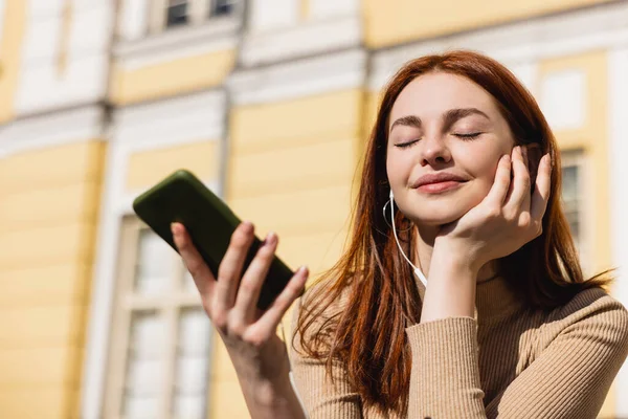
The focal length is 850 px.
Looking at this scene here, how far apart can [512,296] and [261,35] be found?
4034 mm

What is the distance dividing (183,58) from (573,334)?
472 centimetres

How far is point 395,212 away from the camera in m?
1.73

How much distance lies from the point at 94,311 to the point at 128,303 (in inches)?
8.9

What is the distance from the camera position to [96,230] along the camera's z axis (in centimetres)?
584

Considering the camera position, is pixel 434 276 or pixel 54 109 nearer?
pixel 434 276

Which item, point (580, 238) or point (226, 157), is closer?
point (580, 238)

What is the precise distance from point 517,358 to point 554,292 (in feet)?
0.57

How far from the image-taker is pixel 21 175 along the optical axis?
613 centimetres

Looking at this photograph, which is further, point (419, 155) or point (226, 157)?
point (226, 157)

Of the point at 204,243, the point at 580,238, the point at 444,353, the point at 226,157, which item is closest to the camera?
the point at 204,243

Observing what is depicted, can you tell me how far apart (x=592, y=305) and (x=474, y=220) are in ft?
0.91

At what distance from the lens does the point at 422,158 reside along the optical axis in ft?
4.95

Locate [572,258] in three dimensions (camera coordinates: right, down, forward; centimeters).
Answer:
(52, 10, 173)

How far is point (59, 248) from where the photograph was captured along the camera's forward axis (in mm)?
5840

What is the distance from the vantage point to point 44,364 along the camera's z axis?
18.8 feet

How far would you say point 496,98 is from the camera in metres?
1.58

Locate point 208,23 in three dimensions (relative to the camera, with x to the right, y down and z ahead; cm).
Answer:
(-71, -125, 573)

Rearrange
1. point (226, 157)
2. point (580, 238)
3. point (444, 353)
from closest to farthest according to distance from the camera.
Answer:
1. point (444, 353)
2. point (580, 238)
3. point (226, 157)

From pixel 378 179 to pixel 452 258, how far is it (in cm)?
31

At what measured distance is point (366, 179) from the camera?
171 cm

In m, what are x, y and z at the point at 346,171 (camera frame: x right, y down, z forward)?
(0.19, -0.22, 4.89)

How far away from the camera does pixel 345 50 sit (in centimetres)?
505
